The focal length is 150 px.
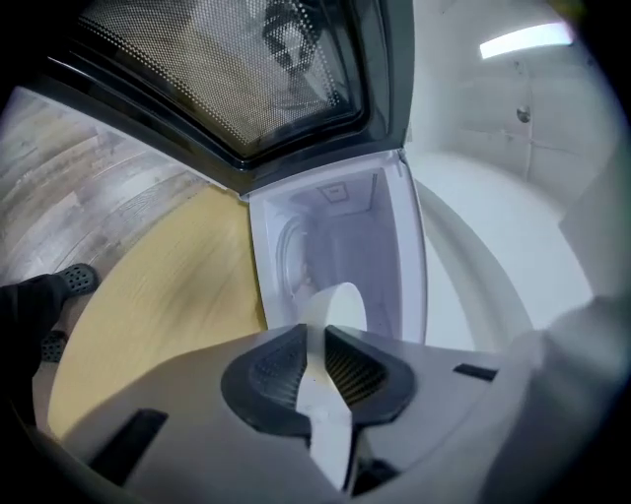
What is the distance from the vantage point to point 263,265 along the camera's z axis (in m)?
0.237

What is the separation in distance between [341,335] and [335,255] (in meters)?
0.367

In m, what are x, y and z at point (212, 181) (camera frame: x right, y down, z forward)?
(-0.144, -0.098, 0.172)

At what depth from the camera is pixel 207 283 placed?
16.6cm

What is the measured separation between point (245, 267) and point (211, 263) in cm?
6.1

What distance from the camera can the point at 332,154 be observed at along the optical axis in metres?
0.157

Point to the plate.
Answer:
[337,304]

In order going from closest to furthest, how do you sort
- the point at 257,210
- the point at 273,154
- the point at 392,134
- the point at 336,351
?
the point at 336,351
the point at 392,134
the point at 273,154
the point at 257,210

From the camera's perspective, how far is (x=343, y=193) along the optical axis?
13.08 inches

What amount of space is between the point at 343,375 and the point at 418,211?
0.603ft

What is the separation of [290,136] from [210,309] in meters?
0.232

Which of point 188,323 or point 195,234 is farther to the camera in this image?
point 195,234

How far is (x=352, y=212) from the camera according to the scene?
41.7 cm

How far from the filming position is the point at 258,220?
23.2cm

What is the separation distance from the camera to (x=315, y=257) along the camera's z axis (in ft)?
1.316

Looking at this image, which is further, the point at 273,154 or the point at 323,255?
the point at 323,255

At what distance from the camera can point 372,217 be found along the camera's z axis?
40.9 cm

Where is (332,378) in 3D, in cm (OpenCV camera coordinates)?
(1.3, 9.9, 9.5)
